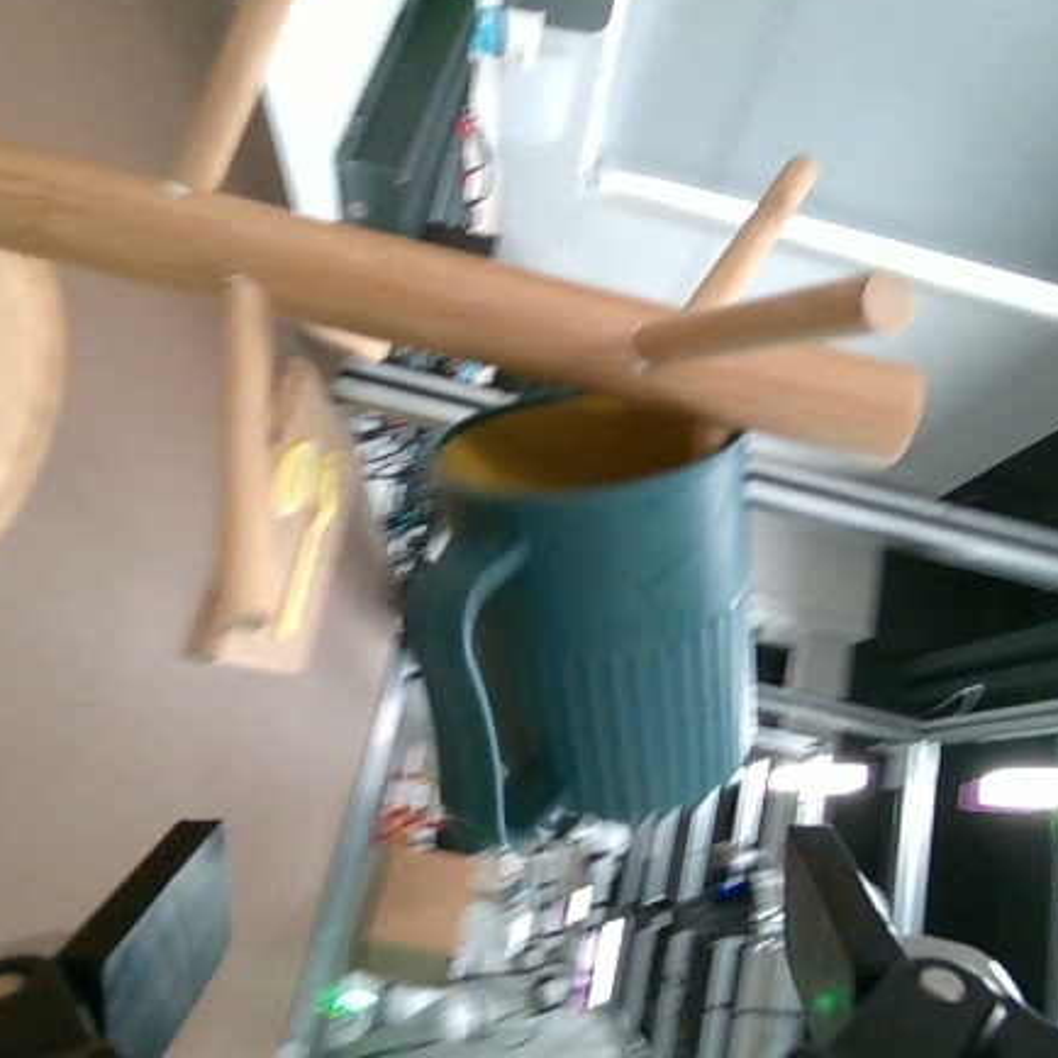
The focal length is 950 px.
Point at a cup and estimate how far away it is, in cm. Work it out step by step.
Location: (600, 620)
Endpoints: (405, 623), (746, 610)
Span in the image = sqrt((746 - 405)^2 + (623 - 610)^2) = 341 px
Physical span: about 8.1 cm
Distance = focal length * physical span / span in the image = 950 * 8.1 / 341 = 22.6 cm
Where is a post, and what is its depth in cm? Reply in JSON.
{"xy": [274, 244], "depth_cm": 20.5}
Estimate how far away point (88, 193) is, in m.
0.20
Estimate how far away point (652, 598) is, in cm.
20.9
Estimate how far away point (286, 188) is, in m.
0.65
